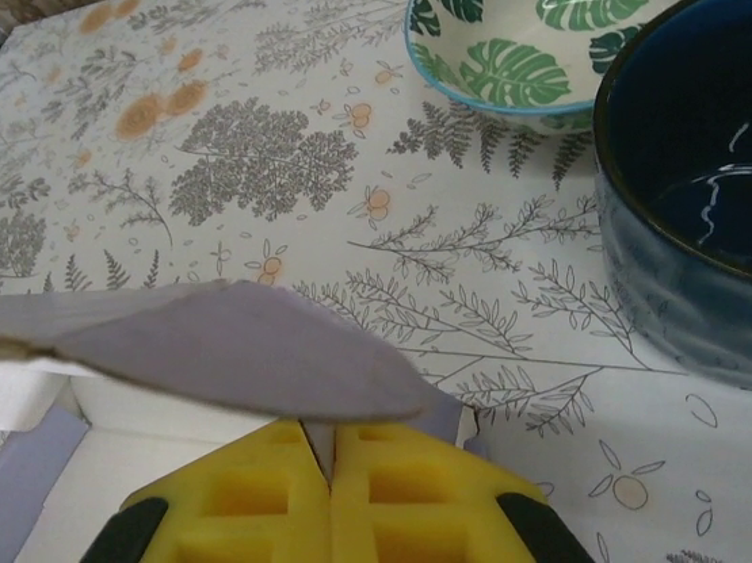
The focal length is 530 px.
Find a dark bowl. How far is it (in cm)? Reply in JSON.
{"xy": [674, 110], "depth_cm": 15.2}
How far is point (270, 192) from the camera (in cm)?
28.7
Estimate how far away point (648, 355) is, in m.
0.176
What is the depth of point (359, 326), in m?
0.227
